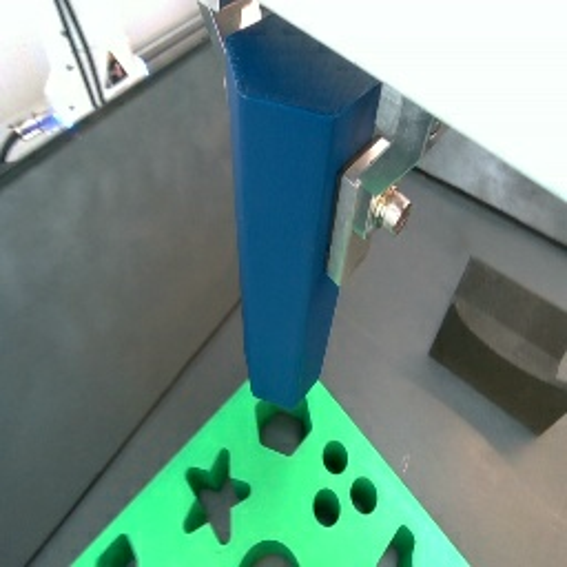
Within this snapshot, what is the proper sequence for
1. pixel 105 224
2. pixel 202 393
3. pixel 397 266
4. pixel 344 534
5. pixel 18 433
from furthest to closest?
pixel 397 266, pixel 202 393, pixel 105 224, pixel 18 433, pixel 344 534

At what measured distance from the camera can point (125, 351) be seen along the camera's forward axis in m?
0.356

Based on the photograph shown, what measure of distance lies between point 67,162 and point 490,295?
0.474 m

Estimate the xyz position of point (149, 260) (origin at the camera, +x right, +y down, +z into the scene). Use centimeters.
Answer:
(-13.7, -2.1, 37.3)

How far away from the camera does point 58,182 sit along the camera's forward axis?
0.326 m

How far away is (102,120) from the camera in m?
0.351

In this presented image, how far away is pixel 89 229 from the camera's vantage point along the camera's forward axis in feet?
1.117

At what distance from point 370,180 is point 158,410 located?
0.333 m

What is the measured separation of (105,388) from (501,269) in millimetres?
491

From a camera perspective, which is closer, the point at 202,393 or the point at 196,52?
the point at 202,393

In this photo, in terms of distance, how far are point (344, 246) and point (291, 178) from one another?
0.029 m

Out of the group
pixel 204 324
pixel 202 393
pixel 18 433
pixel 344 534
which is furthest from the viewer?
pixel 204 324

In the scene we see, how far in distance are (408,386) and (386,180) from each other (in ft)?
1.023

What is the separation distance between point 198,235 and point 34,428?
212 millimetres

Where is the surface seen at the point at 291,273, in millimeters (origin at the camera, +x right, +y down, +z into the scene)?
(6, -4, 138)

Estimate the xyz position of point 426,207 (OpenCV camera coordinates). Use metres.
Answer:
(0.223, -0.088, 0.515)

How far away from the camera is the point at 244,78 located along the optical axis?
102mm

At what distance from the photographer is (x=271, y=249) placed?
134mm

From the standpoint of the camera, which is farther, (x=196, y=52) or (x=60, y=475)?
(x=196, y=52)

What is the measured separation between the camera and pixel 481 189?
50.3 cm

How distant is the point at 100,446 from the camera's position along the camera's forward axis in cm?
34.0

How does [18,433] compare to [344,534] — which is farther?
[18,433]

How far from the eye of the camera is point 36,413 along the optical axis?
1.016 feet
